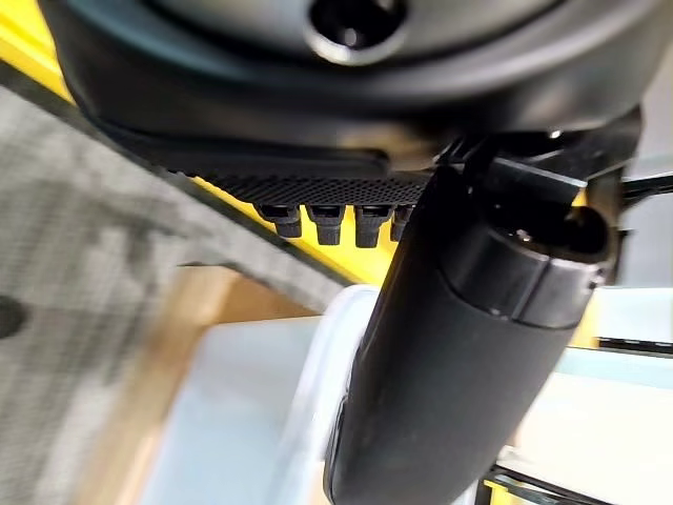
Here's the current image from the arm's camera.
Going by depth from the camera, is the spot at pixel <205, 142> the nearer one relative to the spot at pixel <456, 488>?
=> yes
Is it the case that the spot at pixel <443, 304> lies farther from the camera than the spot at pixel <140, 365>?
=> no
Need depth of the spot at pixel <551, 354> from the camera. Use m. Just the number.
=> 0.064
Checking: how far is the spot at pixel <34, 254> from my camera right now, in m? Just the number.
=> 0.453
